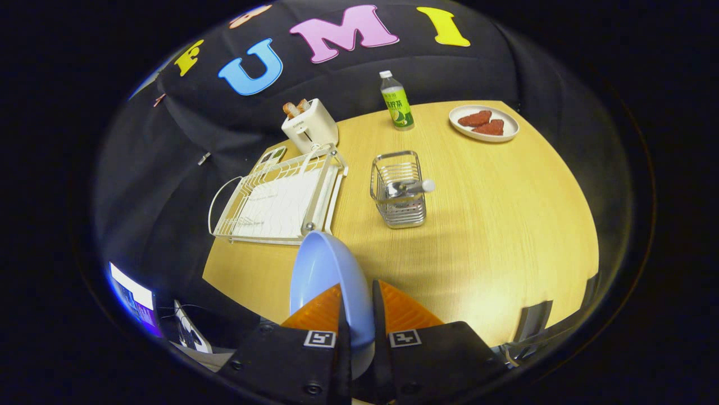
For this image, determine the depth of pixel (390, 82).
352 mm.
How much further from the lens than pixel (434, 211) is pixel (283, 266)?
50 mm.
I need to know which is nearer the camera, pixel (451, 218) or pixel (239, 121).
Pixel (451, 218).
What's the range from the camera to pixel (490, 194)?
277 mm.
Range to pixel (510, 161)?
292 mm.
